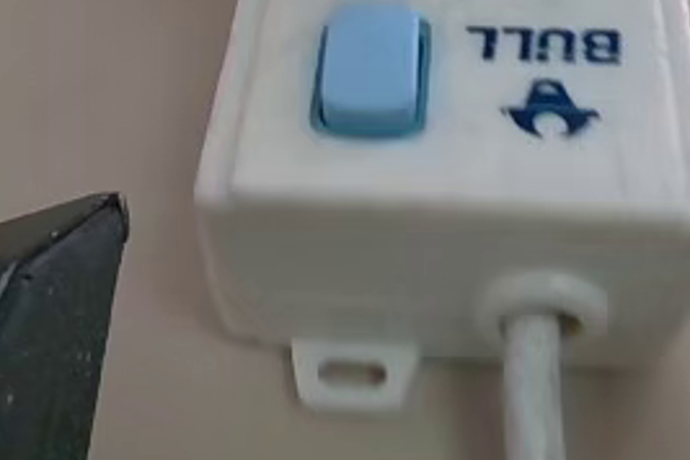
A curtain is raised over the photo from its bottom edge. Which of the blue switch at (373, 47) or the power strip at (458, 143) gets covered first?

the power strip

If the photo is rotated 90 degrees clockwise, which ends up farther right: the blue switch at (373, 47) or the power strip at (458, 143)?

the blue switch

